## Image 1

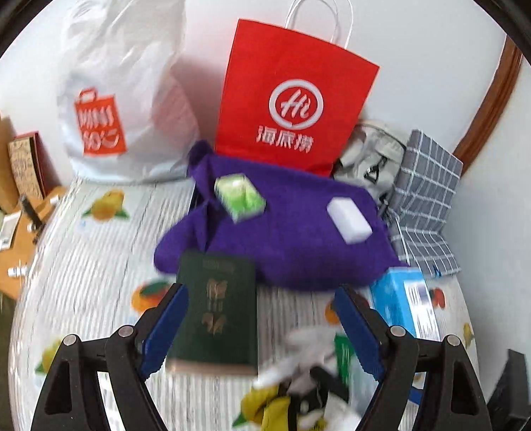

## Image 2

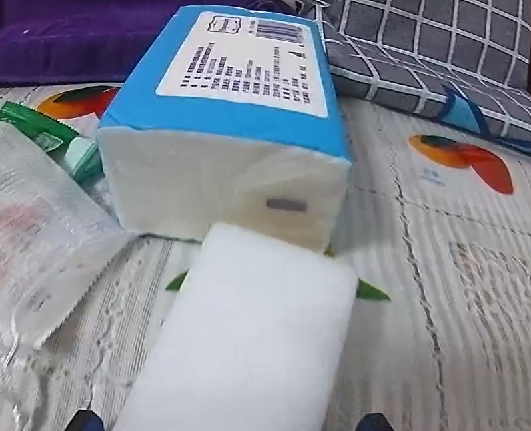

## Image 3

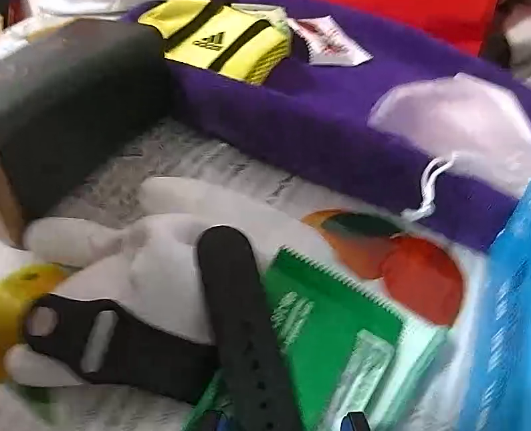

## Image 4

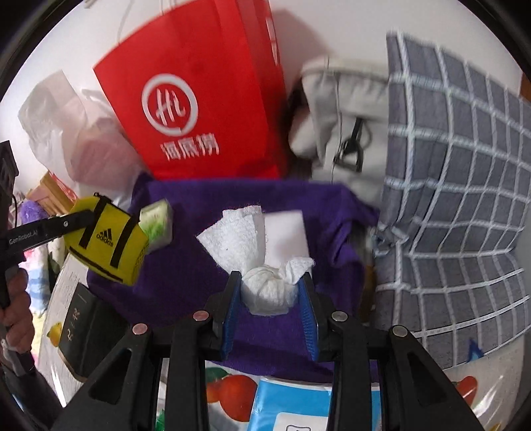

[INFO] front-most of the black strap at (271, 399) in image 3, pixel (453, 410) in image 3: the black strap at (271, 399) in image 3
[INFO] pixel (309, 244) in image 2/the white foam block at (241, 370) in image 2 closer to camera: the white foam block at (241, 370) in image 2
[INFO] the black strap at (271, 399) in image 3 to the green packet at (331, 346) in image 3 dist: 1.2 inches
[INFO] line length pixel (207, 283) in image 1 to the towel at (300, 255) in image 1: 6.3 inches
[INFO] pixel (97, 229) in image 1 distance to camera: 9.7 inches
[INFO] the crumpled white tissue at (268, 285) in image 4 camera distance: 4.4 inches
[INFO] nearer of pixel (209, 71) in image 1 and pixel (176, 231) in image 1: pixel (176, 231) in image 1
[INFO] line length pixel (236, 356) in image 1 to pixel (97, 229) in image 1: 10.2 inches
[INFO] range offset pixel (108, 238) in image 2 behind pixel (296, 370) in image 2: 2.0 inches
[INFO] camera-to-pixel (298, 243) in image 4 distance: 7.7 inches
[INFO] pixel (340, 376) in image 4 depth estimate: 1.8 inches
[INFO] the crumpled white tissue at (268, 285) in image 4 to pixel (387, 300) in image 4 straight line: 4.5 inches
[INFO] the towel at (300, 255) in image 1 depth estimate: 12.2 inches
